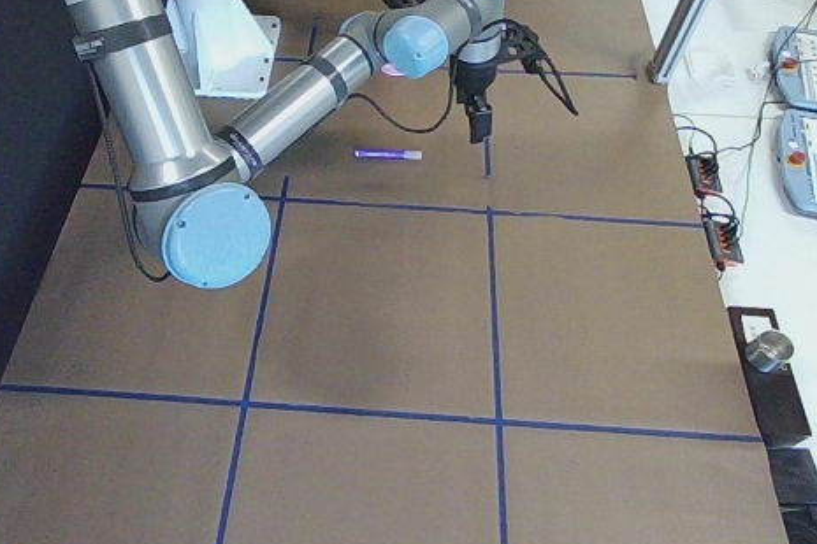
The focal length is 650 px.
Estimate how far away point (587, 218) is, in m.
1.230
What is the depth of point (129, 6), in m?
0.607
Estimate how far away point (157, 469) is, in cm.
96.5
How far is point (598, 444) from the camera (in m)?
0.986
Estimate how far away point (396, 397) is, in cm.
103.0
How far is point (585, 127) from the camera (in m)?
1.366
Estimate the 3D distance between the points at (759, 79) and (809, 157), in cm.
28.0
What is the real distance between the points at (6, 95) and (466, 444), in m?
0.986
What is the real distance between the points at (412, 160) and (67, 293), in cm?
68.3
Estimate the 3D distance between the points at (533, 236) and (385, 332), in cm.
34.1
